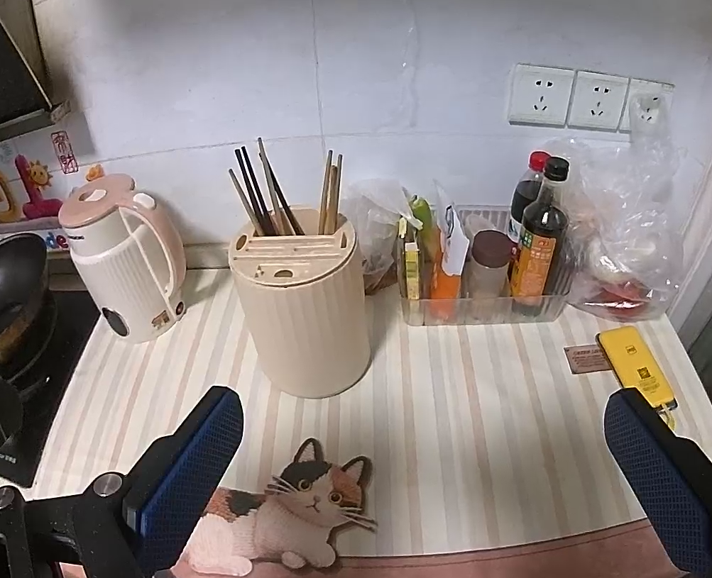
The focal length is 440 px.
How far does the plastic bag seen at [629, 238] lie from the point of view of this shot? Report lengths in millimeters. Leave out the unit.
493
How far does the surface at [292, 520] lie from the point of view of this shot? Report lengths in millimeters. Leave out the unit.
422
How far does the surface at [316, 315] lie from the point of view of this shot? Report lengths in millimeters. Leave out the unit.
435
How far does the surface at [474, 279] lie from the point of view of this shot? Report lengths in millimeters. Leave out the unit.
558
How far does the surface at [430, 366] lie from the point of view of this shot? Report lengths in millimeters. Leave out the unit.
556
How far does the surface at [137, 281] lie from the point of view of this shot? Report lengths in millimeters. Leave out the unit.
559
